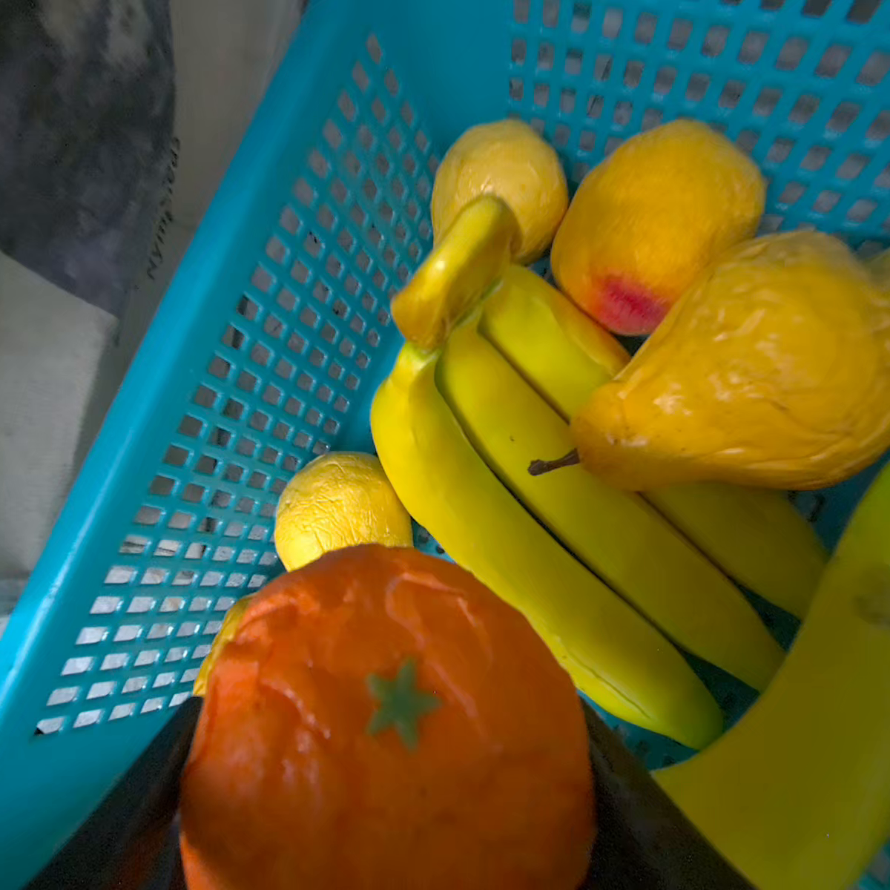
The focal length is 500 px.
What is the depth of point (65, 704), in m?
0.169
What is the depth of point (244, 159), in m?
0.157
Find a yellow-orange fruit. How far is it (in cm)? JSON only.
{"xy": [658, 208], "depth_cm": 15.8}
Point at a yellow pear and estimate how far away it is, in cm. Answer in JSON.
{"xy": [751, 377], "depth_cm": 12.5}
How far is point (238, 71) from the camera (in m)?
0.178
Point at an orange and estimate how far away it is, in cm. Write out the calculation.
Position in the image: (380, 716)
Edges: (199, 717), (582, 717)
Apparent size = 582 - 199 = 383 px
Real size ≈ 5.7 cm
Distance = focal length × real size / apparent size = 500 × 5.7 / 383 = 7.4 cm
